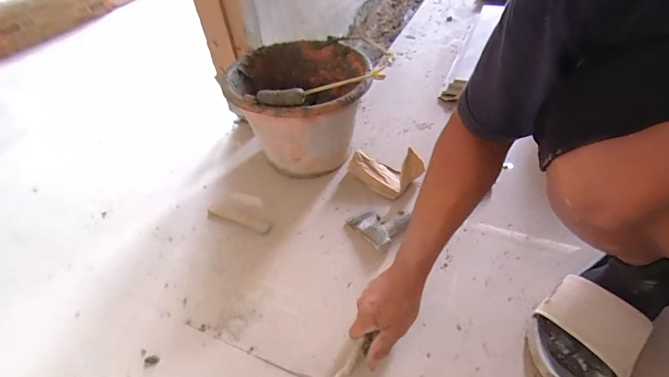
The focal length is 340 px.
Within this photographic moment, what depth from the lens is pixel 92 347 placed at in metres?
0.491

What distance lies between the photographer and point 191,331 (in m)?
0.500

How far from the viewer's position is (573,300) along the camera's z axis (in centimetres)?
43.9

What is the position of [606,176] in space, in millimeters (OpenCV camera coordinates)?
(173, -7, 216)

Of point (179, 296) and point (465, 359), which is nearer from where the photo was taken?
point (465, 359)

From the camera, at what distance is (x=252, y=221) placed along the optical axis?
63.1cm

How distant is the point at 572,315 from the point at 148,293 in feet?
2.009

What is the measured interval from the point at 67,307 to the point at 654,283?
0.816 m

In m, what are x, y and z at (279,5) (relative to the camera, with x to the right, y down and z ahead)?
(-0.130, -0.434, 0.810)

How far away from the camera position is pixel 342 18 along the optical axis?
1.090 m

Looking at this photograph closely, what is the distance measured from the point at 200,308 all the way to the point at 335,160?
363 mm

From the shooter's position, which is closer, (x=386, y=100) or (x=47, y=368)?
(x=47, y=368)

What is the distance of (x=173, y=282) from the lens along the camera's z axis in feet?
1.838

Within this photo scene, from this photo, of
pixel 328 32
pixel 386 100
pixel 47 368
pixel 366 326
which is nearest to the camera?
pixel 366 326

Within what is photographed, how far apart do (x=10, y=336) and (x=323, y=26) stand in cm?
98.5

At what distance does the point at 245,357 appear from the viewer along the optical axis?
1.534ft

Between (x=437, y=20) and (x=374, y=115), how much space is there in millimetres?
674

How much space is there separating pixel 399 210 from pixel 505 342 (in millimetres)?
263

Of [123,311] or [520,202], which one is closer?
[123,311]

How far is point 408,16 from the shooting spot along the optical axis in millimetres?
1341

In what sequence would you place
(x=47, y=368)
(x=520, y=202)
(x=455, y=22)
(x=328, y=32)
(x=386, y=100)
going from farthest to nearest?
1. (x=455, y=22)
2. (x=328, y=32)
3. (x=386, y=100)
4. (x=520, y=202)
5. (x=47, y=368)

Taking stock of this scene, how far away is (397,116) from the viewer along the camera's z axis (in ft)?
2.789

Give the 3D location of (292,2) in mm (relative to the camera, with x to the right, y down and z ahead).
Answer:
(-105, -464, 850)
